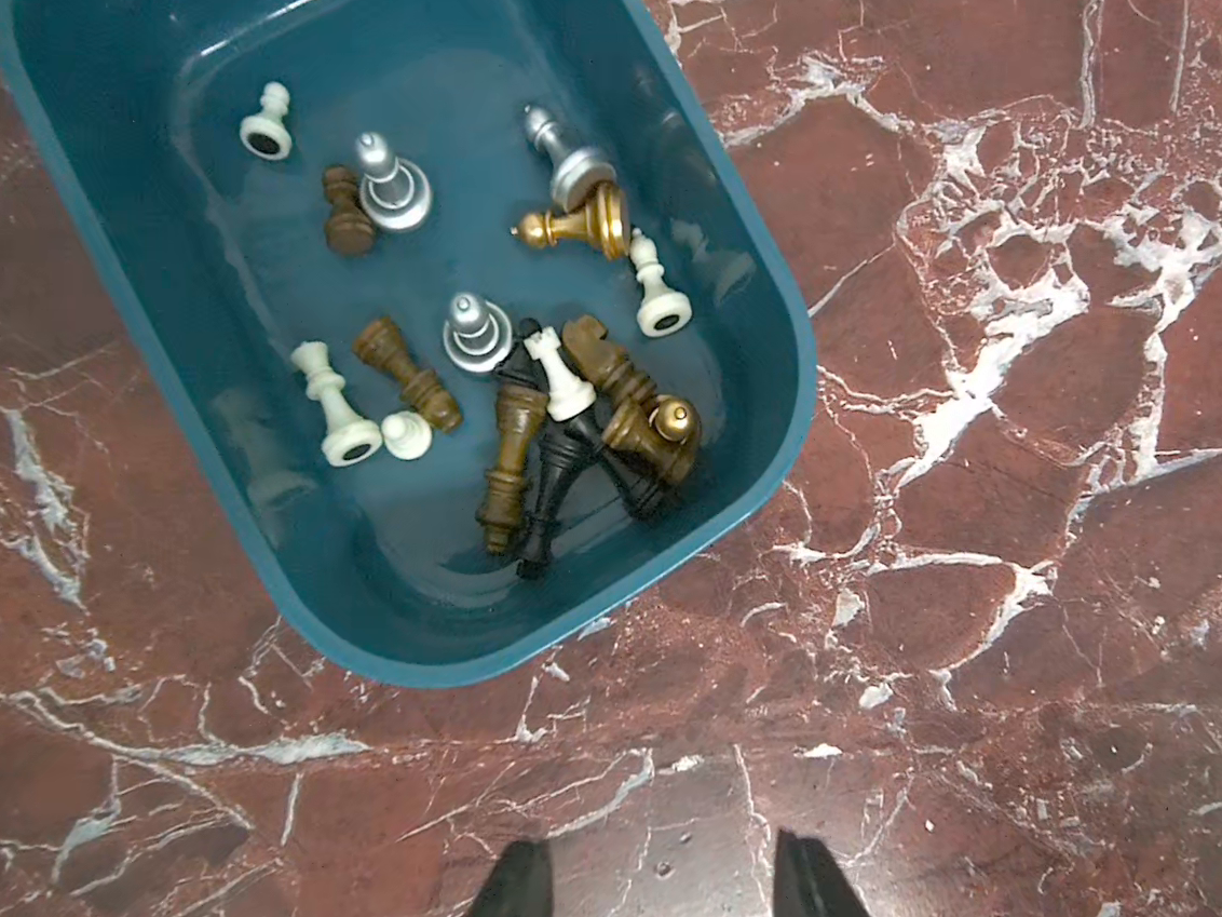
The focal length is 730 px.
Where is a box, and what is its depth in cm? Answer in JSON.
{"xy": [100, 69], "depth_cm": 22.7}
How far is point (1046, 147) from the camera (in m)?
0.300
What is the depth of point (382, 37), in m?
0.270
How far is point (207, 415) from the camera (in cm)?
19.7
